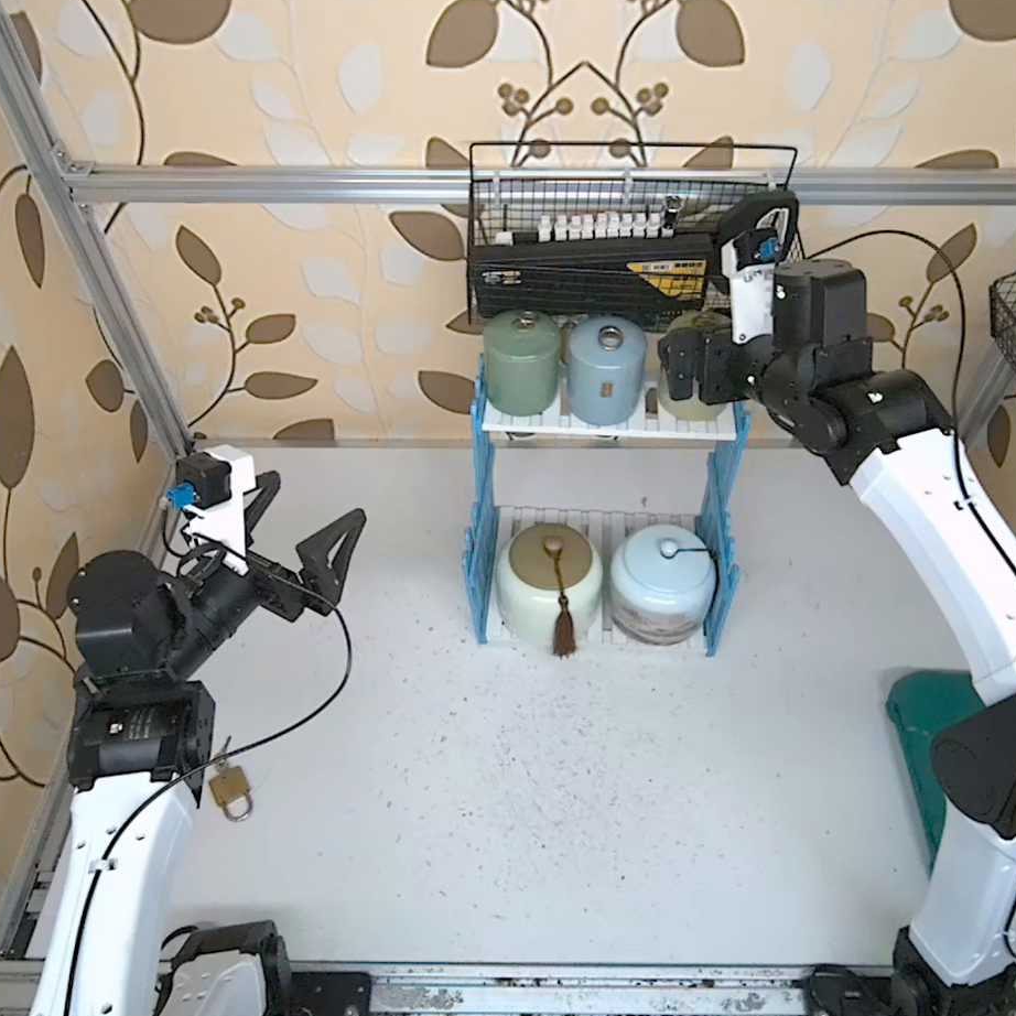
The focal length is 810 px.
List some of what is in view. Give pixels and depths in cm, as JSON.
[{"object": "pale blue round jar", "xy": [661, 579], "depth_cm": 91.7}, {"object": "aluminium frame rail", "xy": [64, 188], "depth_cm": 93.2}, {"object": "cream jar with tassel", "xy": [549, 574], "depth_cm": 92.8}]
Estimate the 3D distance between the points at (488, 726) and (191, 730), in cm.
45.2
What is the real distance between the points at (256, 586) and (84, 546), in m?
0.516
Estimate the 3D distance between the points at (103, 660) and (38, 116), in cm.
68.1
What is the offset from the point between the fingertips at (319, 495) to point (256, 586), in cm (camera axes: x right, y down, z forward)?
-3.2, 7.3, -6.9
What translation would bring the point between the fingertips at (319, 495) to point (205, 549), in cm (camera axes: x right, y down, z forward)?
-5.4, 4.3, -11.3
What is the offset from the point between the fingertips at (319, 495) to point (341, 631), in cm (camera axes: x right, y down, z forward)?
4.6, 10.1, -12.6
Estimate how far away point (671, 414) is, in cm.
87.5
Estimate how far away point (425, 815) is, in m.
0.880
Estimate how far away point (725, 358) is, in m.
0.721
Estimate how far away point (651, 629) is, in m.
0.942
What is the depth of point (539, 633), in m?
0.959
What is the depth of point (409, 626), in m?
1.035
